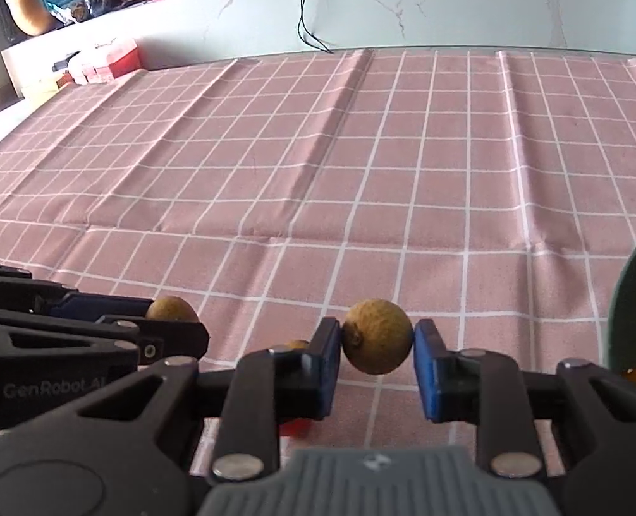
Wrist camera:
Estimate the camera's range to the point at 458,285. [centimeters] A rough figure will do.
26

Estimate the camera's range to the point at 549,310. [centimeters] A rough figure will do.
24

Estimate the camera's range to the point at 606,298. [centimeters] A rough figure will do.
23

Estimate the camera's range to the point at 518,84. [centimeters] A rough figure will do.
43

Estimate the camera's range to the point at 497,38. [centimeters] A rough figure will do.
147

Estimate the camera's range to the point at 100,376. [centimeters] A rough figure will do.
12

